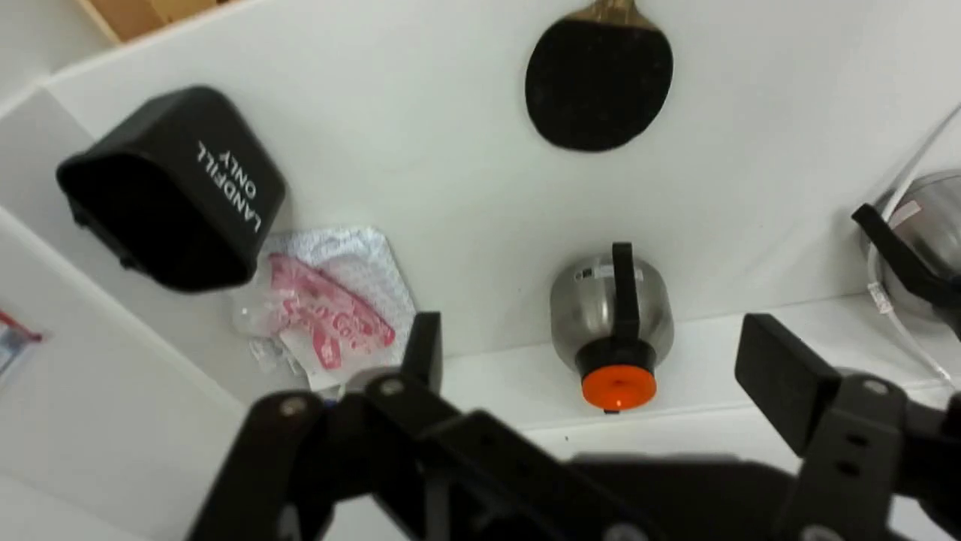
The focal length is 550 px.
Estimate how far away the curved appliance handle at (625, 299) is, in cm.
66.5
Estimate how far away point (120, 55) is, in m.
0.607
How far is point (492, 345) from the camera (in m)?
0.940
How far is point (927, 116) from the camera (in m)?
0.606
